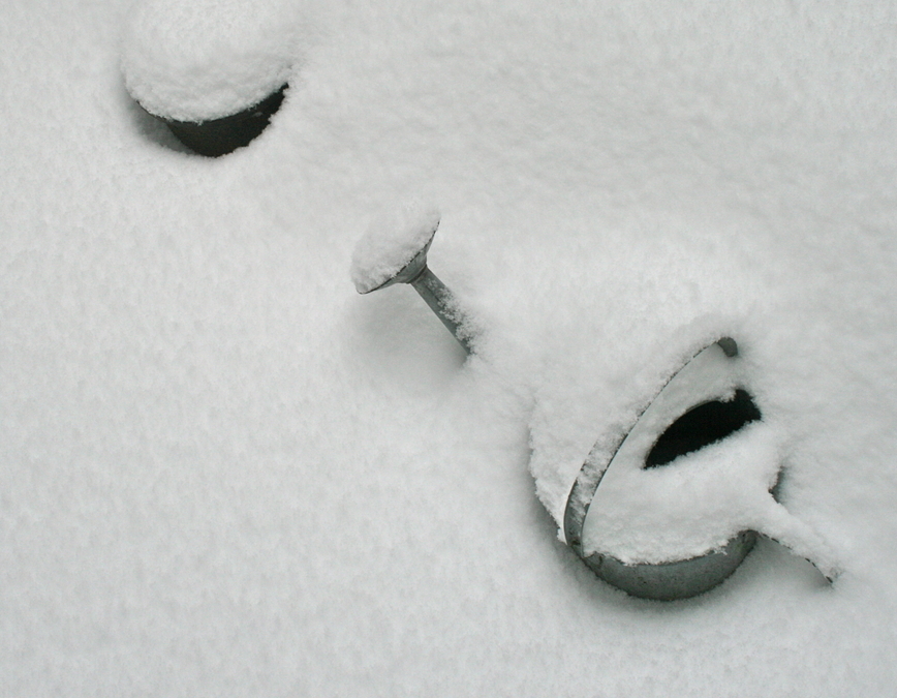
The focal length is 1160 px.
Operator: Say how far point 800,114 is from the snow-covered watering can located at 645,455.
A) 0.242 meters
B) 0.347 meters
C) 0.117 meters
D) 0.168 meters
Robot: B
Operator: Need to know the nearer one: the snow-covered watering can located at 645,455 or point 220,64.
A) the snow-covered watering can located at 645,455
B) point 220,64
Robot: A
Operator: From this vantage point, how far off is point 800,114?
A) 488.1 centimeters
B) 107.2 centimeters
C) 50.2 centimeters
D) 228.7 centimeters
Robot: B
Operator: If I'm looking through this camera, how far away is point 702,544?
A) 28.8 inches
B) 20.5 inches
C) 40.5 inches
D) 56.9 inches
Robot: C
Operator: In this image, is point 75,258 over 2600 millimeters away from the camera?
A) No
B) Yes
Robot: A
